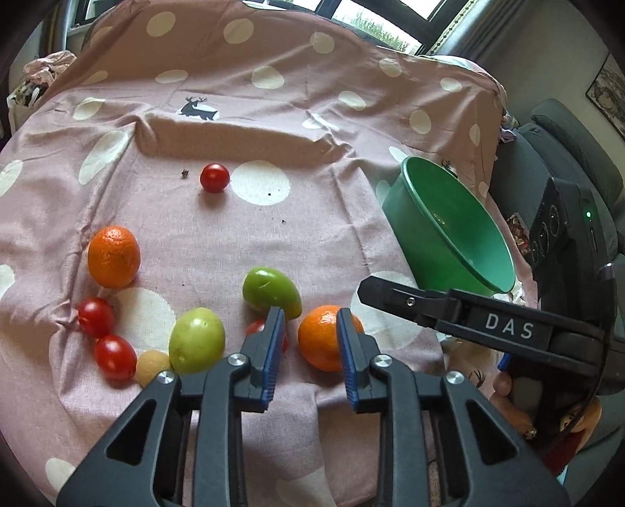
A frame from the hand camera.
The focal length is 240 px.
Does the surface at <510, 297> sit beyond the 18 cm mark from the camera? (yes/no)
Yes.
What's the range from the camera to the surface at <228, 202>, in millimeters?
215 mm from the camera.
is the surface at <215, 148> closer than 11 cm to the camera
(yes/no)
No.
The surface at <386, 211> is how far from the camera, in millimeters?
About 249 mm from the camera.
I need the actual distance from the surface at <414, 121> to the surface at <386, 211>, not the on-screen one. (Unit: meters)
Estimated: 0.429 m.
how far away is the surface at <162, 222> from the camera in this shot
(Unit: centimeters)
Roughly 17.5 cm.
